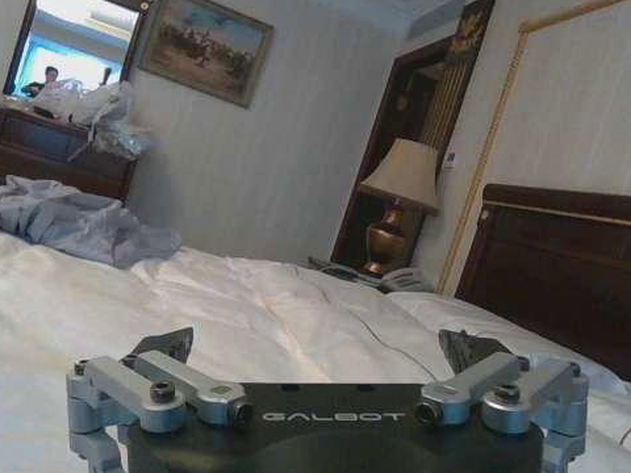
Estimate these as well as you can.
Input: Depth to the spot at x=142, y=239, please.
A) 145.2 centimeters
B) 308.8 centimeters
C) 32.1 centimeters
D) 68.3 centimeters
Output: A) 145.2 centimeters
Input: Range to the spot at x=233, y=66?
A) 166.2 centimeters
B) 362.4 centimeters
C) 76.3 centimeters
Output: B) 362.4 centimeters
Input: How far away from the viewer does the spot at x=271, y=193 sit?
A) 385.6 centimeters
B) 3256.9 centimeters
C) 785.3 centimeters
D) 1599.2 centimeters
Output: A) 385.6 centimeters
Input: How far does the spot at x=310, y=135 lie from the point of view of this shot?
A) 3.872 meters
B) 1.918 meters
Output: A) 3.872 meters
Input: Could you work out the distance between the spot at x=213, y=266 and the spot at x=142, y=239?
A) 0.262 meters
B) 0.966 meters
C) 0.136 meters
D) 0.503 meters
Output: A) 0.262 meters
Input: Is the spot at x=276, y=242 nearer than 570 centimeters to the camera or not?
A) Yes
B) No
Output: A) Yes
